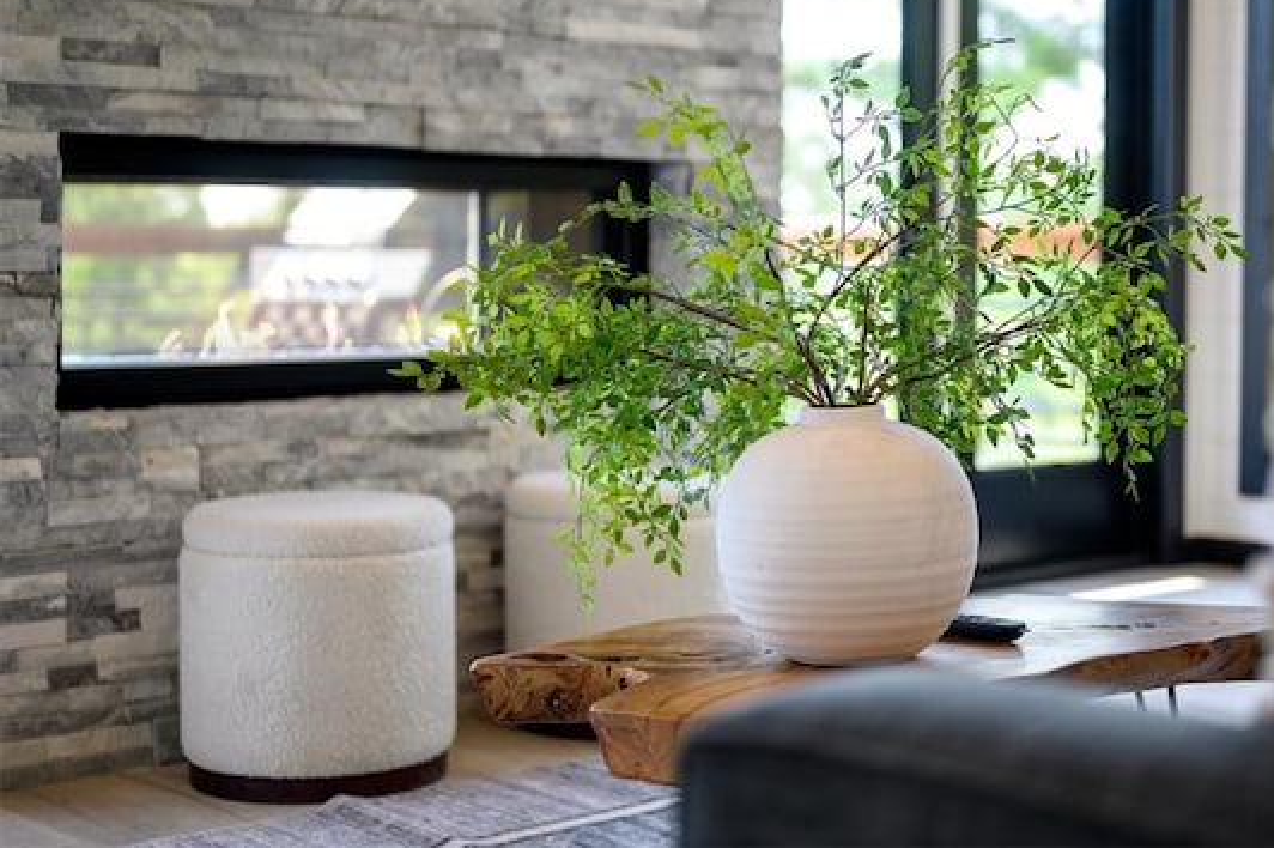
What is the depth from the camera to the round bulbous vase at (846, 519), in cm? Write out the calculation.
Opposite edges: (714, 534), (979, 534)
Actual size parallel to the image plane ≈ 25.9 cm
Size in the image = 979 − 714 = 265 px
Focal length ≈ 2160 px
Depth = focal length × actual size / size in the image = 2160 × 25.9 / 265 = 211.1 cm
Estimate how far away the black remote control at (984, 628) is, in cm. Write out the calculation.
Opposite edges: (948, 626), (1026, 632)
Actual size parallel to the image plane ≈ 8.6 cm
Size in the image = √((1026 − 948)² + (632 − 626)²) = 78 px
Depth = focal length × actual size / size in the image = 2160 × 8.6 / 78 = 238.2 cm
